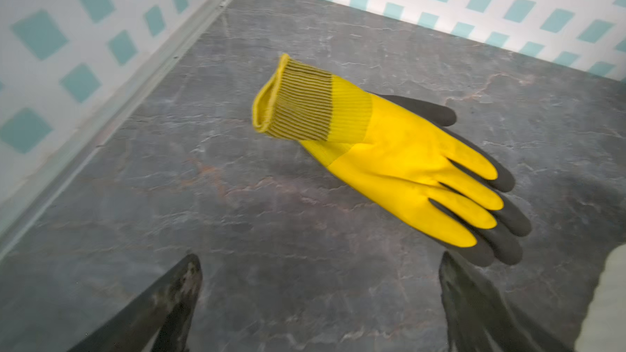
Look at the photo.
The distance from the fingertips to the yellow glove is 12.0 cm.
